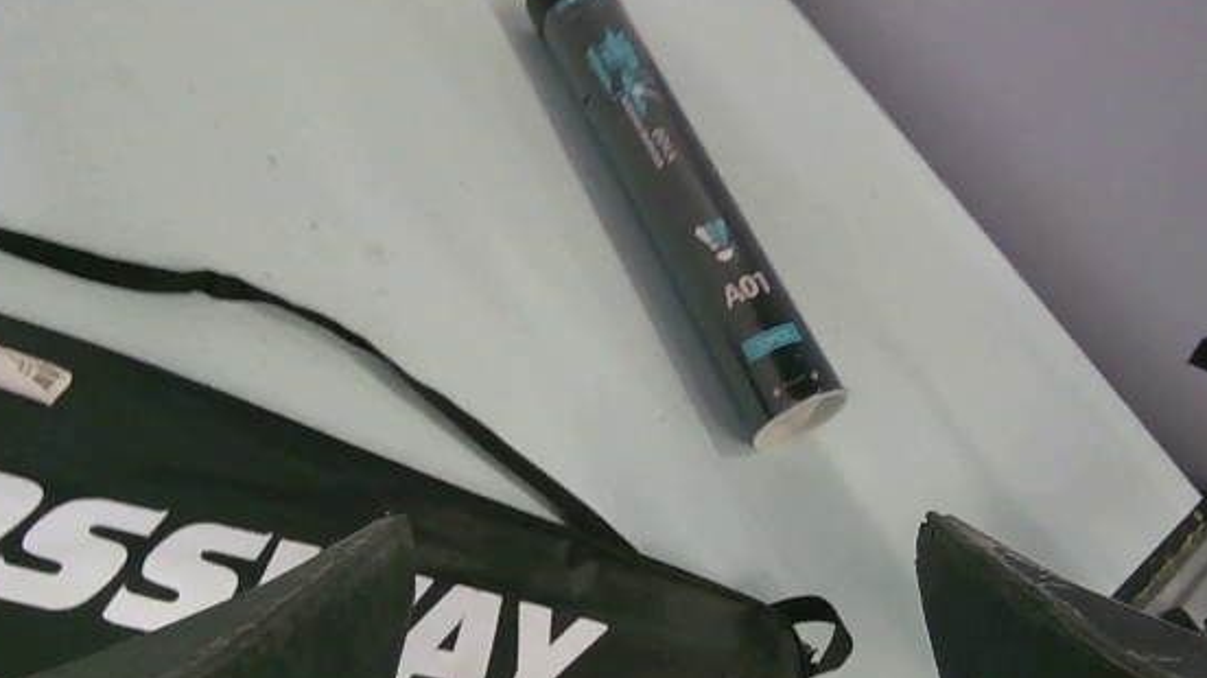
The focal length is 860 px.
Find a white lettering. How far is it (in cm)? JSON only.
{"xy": [88, 558], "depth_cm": 34.0}
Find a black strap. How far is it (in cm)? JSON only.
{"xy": [84, 263], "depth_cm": 41.4}
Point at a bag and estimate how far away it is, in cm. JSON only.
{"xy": [569, 661], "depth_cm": 39.9}
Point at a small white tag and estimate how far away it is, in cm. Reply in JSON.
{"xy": [40, 381], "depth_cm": 36.1}
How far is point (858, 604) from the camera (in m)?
0.519
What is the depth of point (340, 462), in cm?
40.2
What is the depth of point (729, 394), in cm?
55.8
